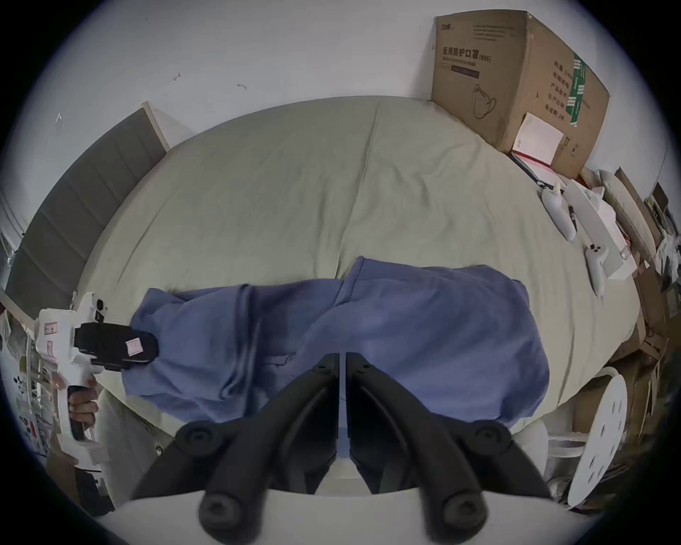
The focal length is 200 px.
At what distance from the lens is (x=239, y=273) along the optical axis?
23.1 cm

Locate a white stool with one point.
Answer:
(604, 438)

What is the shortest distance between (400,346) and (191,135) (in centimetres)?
137.0

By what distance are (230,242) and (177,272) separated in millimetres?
103

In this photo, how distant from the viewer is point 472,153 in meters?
0.366

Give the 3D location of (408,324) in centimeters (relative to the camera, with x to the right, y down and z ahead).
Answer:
(6.2, 4.7, 17.4)

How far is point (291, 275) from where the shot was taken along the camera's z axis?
0.730 feet

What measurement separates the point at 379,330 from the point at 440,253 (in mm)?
126

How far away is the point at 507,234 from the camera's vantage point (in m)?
0.235

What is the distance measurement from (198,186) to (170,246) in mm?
179

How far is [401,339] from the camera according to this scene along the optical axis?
0.169 metres

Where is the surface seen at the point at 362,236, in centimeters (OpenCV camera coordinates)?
(2.7, -4.5, 24.3)

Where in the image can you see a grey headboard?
(73, 207)

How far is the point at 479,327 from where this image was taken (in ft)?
0.533

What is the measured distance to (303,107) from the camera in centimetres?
63.2

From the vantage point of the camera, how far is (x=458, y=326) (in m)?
0.167

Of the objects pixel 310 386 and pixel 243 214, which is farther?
pixel 243 214
